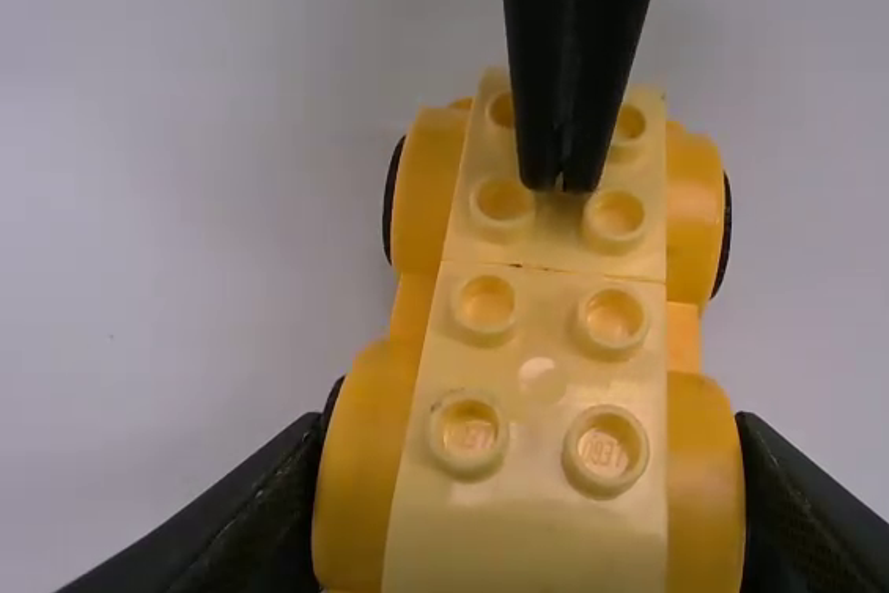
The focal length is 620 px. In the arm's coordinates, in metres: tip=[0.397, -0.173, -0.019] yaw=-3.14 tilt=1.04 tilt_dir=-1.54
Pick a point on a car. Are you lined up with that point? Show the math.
Car: pixel (545, 364)
Where the gripper would land if it went straight down: (520, 450)
Error right in the image ≈ 0.004 m
Error up in the image ≈ 0.004 m
Image right, in the arm's axes = (cos(yaw), sin(yaw)) = (cos(-3.14), sin(-3.14)) = (-1.000, -0.002)
Image up, in the arm's axes = (-sin(yaw), cos(yaw)) = (0.002, -1.000)
Move = error right * image right + error up * image up = 0.004 * (-1.000, -0.002) + 0.004 * (0.002, -1.000) = (-0.004, -0.004) m
New position = tip + move = (0.397, -0.173) + (-0.004, -0.004) = (0.393, -0.177) m
Length of the move = sqrt((-0.004)^2 + (-0.004)^2) = 0.006 m
Lined up (within 0.02 m)? 0.006 < 0.02, so yes
